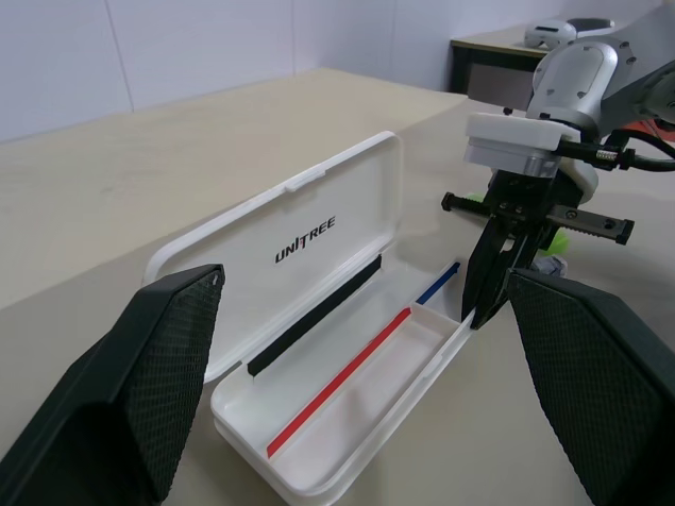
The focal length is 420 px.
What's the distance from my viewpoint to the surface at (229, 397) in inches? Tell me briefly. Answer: Roughly 8.9 inches from the viewpoint.
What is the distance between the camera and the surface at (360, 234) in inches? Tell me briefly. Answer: 12.1 inches.
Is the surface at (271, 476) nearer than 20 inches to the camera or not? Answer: Yep
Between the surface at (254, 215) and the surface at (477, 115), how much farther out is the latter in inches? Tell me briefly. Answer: It's 1.3 inches farther away.
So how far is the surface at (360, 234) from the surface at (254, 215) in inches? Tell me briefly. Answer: That's roughly 4.5 inches.
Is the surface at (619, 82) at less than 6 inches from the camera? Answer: Nope
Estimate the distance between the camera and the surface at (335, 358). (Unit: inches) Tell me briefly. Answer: The camera is 10.1 inches from the surface at (335, 358).
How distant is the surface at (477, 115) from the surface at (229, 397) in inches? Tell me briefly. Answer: ~8.3 inches
